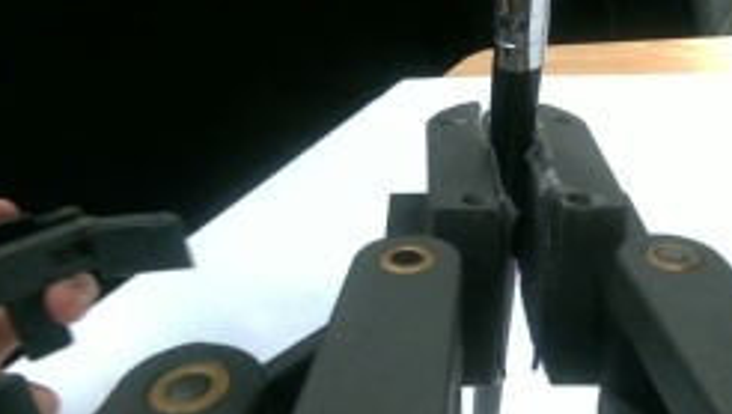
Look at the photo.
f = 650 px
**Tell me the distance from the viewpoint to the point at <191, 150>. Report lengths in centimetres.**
120.9 centimetres.

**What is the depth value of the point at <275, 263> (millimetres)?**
449 millimetres.

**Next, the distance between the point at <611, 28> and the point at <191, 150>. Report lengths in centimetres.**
91.1 centimetres.

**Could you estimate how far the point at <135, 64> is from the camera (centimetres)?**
113.8 centimetres.

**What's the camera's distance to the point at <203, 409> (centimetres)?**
5.8 centimetres.

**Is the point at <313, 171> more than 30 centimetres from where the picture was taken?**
Yes.

